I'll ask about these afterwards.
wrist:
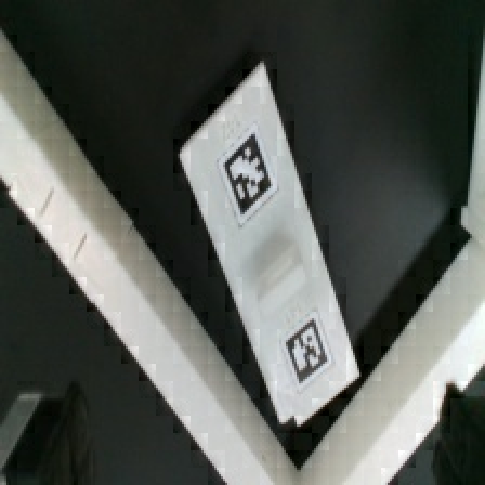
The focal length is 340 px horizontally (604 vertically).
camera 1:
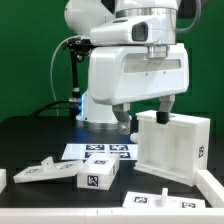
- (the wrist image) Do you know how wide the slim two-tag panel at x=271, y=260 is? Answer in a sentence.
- Side to side, the width of the slim two-tag panel at x=271, y=260 is about 5 cm.
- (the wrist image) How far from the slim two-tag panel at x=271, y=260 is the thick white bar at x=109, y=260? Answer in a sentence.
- The distance from the thick white bar at x=109, y=260 to the slim two-tag panel at x=271, y=260 is 9 cm.
